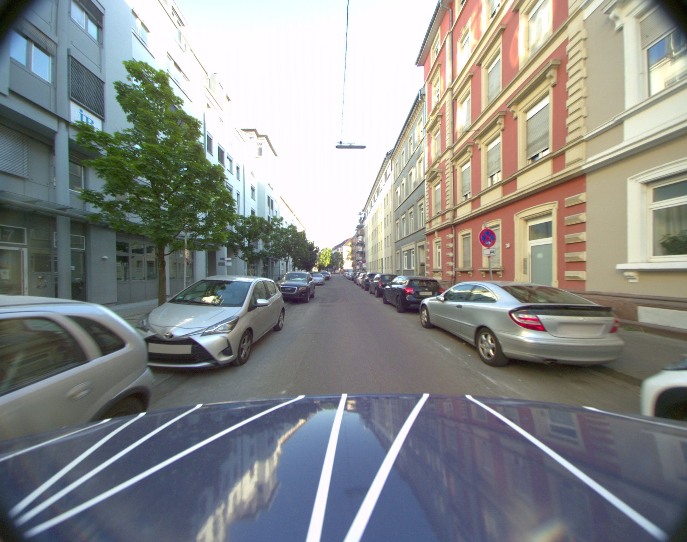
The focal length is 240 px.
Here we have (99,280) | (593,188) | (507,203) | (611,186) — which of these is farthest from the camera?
(99,280)

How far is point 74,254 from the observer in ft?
30.4

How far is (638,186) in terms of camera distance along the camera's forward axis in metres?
5.41

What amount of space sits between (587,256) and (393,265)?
22313mm

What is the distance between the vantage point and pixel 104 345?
6.59ft

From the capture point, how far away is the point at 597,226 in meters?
6.24

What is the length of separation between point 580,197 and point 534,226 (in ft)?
6.34

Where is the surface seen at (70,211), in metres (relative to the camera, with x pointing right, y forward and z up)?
(-8.96, 7.86, 2.02)

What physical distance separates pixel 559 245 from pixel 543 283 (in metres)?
1.54

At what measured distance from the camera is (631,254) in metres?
5.52

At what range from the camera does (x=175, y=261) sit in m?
14.9

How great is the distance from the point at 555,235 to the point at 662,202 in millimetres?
2101

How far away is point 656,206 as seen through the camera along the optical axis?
5.42 meters

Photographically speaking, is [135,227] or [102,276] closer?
[135,227]

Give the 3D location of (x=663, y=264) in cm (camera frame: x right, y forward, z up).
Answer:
(680, 515, 19)

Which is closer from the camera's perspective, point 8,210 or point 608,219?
point 608,219

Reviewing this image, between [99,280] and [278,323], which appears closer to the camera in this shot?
[278,323]

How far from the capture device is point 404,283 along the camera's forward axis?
919cm

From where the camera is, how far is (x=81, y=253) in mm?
9531

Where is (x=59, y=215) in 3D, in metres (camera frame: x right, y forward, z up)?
(-9.14, 7.74, 1.86)

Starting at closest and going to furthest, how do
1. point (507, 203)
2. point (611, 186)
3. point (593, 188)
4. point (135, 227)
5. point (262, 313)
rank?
point (262, 313)
point (611, 186)
point (593, 188)
point (135, 227)
point (507, 203)

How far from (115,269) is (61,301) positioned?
9.81ft

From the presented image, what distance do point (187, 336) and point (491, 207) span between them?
11451mm
